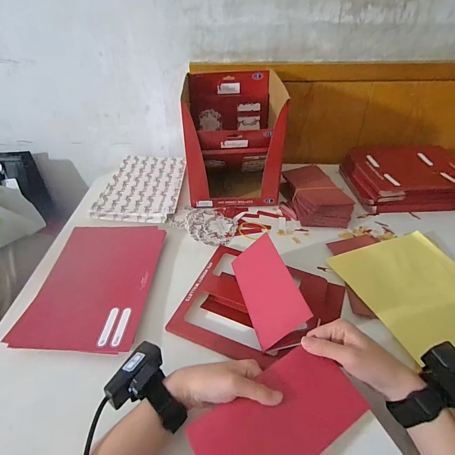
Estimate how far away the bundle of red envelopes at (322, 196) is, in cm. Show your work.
Edge pixels: (286, 170), (346, 228)
Physical size ≈ 19.4 cm
Apparent size = √((346 - 286)² + (228 - 170)²) = 83 px
Focal length ≈ 300 px
Depth = focal length · physical size / apparent size = 300 · 19.4 / 83 = 70.1 cm
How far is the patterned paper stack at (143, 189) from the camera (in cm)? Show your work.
Edge pixels: (90, 206), (177, 206)
Physical size ≈ 21.5 cm
Apparent size = 177 - 90 = 87 px
Depth = focal length · physical size / apparent size = 300 · 21.5 / 87 = 74.1 cm
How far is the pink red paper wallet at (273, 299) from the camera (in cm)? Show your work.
Edge pixels: (243, 251), (289, 335)
Physical size ≈ 14.4 cm
Apparent size = √((289 - 243)² + (335 - 251)²) = 96 px
Depth = focal length · physical size / apparent size = 300 · 14.4 / 96 = 45.0 cm
